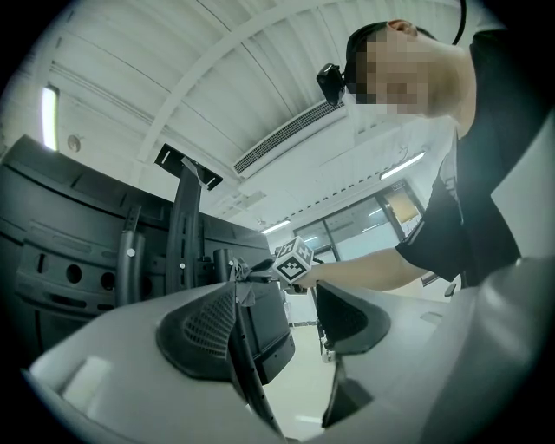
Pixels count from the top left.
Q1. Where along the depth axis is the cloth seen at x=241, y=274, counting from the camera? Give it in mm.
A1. The depth is 351 mm.

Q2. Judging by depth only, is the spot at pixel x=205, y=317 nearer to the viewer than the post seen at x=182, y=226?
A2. yes

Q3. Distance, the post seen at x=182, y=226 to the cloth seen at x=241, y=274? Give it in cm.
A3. The distance is about 20.5 cm.

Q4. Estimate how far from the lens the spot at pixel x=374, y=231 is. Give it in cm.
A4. It's roughly 301.3 cm from the lens.

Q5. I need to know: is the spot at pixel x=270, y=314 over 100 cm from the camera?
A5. no

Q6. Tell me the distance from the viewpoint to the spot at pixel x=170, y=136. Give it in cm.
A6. Close to 107.6 cm.

